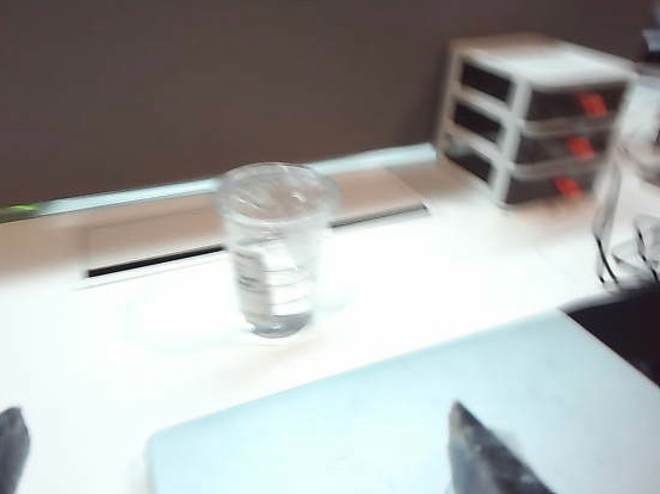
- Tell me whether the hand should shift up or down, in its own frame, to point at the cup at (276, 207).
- Down.
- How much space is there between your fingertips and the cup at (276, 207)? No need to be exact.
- Approximately 28 centimeters.
